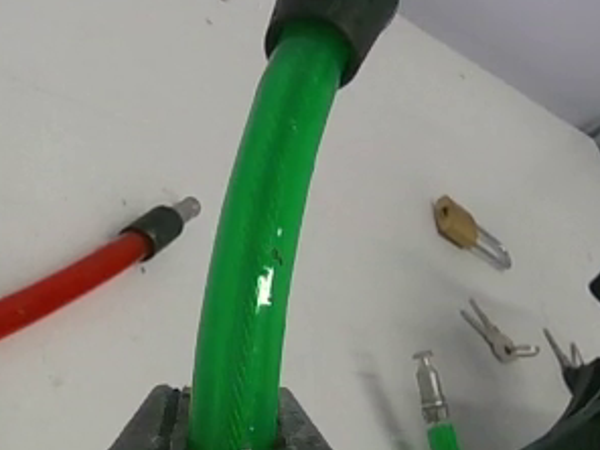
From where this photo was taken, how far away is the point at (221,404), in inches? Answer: 4.2 in
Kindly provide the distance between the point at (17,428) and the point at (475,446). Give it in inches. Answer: 10.1 in
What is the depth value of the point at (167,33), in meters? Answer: 0.437 m
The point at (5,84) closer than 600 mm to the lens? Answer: yes
